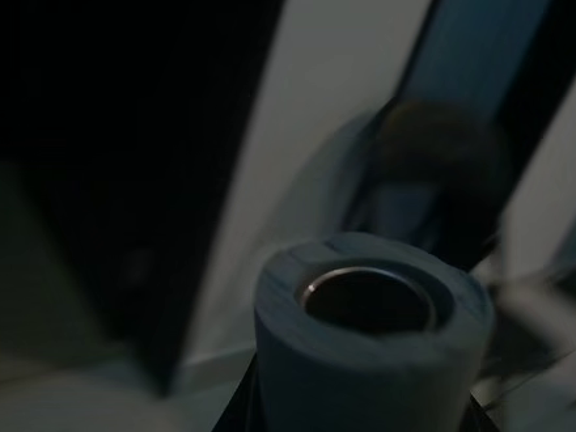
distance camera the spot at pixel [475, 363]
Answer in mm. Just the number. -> 62
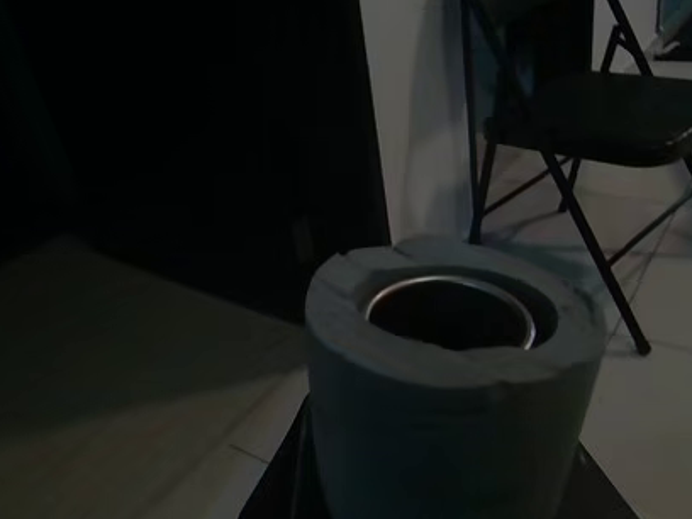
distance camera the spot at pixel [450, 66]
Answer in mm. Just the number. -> 1297
